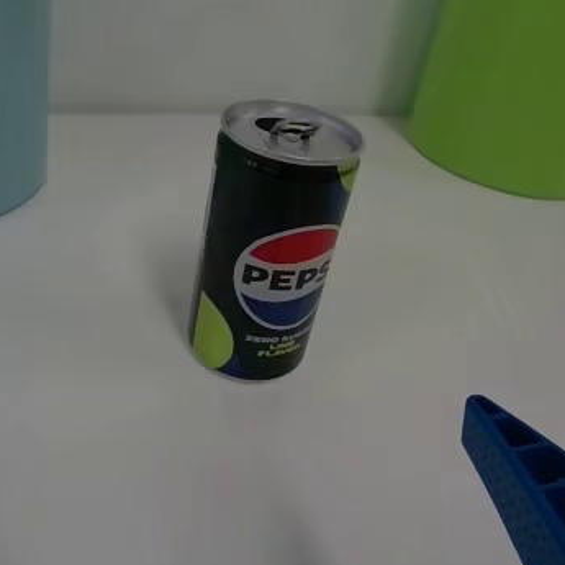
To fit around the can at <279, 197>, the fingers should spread 4.8cm.
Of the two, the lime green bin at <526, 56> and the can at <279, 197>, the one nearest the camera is the can.
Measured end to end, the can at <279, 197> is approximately 11.2cm.
